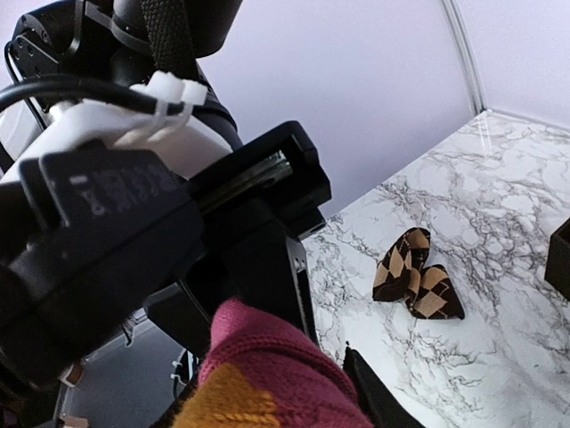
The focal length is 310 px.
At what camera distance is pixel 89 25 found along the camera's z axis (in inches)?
4.40

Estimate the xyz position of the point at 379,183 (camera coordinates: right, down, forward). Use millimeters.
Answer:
(232, -66, 669)

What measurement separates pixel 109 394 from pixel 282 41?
769 millimetres

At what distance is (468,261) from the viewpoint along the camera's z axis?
1.174 feet

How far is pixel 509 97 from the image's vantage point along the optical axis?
1.794 ft

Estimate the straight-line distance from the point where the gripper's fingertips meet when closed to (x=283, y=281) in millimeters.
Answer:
30

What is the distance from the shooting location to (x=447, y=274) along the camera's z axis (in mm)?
349

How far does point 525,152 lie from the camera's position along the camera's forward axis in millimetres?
438

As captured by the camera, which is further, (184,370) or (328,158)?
(328,158)

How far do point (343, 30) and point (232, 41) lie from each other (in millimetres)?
222

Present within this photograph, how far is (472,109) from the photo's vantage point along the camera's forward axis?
0.664 meters

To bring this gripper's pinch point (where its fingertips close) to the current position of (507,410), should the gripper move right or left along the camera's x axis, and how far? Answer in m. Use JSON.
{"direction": "right", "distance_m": 0.221}

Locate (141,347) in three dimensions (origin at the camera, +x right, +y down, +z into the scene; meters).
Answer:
(-0.288, 0.284, 0.562)

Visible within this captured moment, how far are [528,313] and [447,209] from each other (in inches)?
9.02

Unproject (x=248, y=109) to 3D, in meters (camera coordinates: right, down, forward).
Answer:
(-0.054, -0.190, 0.544)

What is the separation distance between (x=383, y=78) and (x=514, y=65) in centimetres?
31.5

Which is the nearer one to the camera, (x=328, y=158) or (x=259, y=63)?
(x=259, y=63)

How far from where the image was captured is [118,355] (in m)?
0.574

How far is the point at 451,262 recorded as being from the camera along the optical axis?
37.3cm

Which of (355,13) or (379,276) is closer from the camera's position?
(379,276)

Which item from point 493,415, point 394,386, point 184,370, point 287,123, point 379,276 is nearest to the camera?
point 287,123

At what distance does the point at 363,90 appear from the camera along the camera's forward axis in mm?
584

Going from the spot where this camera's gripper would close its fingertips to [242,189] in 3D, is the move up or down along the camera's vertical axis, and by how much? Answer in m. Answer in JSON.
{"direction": "up", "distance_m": 0.059}

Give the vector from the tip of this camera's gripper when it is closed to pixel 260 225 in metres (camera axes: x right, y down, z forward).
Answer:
(-0.007, -0.048, 0.004)

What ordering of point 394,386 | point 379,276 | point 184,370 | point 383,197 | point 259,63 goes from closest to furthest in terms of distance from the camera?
point 394,386, point 379,276, point 184,370, point 259,63, point 383,197

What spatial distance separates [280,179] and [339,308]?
35.4 cm

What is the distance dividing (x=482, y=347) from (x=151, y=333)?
1.951ft
